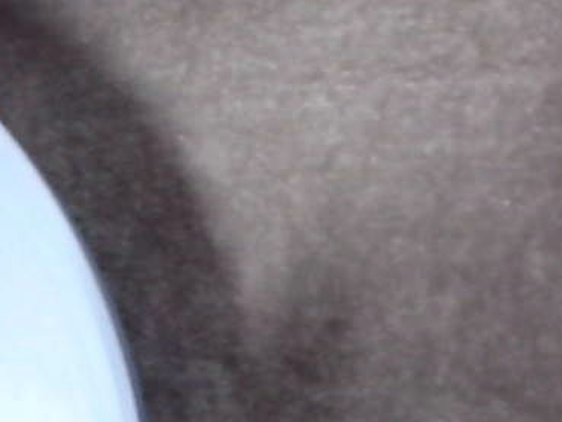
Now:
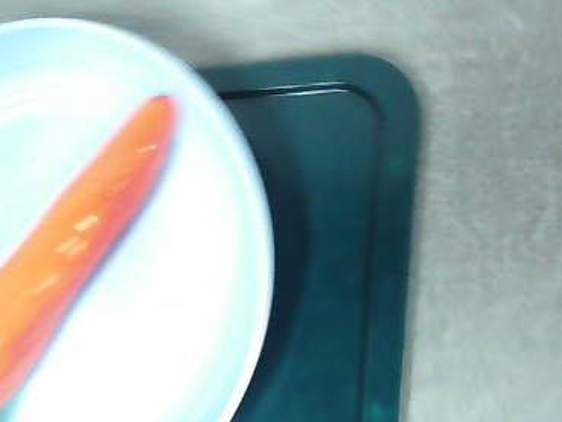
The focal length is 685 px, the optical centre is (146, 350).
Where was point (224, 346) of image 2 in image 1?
out of view
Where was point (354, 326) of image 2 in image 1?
out of view
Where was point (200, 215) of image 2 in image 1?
out of view
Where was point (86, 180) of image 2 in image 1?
out of view
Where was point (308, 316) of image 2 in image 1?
out of view
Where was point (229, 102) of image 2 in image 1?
out of view
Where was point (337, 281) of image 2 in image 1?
out of view
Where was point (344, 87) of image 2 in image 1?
out of view
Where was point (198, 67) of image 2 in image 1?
out of view
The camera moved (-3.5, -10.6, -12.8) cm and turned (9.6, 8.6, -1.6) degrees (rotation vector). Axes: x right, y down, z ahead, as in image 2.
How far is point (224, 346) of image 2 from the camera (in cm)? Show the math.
In image 1: out of view, so can't triangulate
Depth by eye ≈ 24.5 cm
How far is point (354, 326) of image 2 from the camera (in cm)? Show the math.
In image 1: out of view, so can't triangulate
Depth by eye ≈ 23.9 cm
